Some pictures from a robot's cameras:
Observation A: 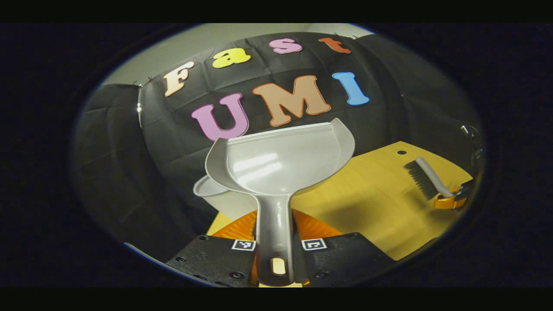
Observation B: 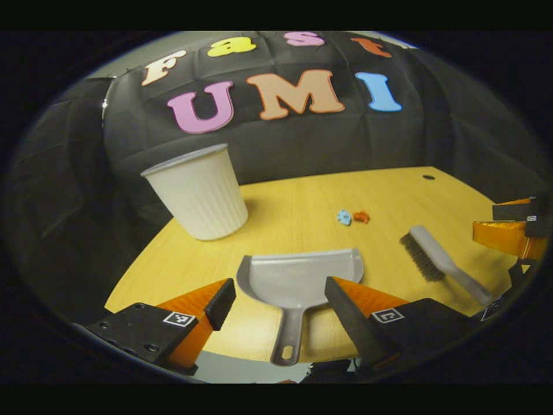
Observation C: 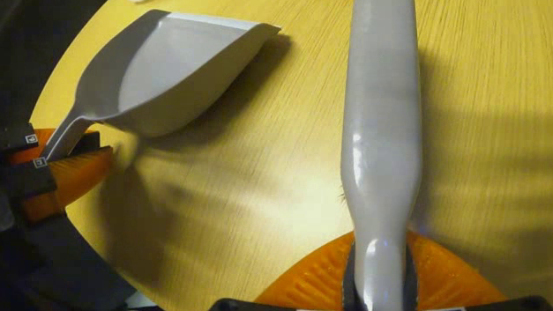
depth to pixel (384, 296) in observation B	3.6 inches
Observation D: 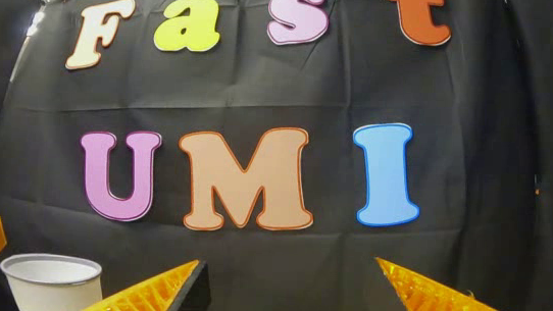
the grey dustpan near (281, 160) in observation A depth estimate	7.1 inches
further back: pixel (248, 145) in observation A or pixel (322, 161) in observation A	pixel (248, 145) in observation A
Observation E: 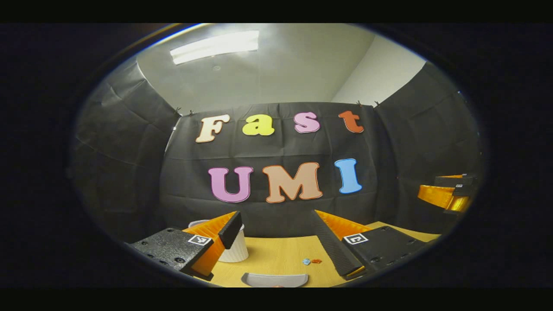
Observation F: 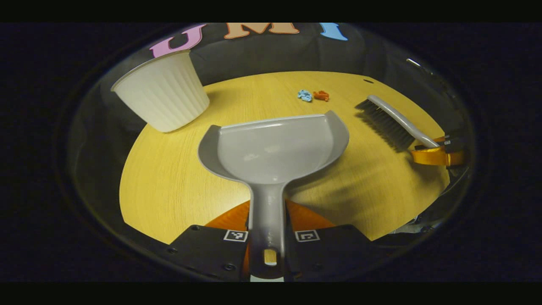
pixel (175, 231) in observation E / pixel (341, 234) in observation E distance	5.5 inches
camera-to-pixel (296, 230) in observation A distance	3.5 inches
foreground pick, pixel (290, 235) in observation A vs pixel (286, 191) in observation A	pixel (290, 235) in observation A
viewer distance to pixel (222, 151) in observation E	32.1 inches
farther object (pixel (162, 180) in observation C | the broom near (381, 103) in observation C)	pixel (162, 180) in observation C
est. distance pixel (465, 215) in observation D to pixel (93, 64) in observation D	47.1 inches
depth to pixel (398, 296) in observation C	3.3 inches
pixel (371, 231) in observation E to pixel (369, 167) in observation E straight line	33.3 inches
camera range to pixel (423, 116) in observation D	31.9 inches
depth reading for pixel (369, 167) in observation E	28.7 inches
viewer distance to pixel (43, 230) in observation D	32.7 inches
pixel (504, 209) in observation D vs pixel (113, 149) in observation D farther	pixel (113, 149) in observation D
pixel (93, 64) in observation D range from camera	36.7 inches
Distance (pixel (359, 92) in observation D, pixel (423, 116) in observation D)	7.4 inches
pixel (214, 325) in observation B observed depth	3.6 inches
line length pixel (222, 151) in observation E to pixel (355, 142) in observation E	34.0 inches
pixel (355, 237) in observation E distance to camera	2.7 inches
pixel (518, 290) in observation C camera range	4.2 inches
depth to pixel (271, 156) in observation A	7.3 inches
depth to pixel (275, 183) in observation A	6.5 inches
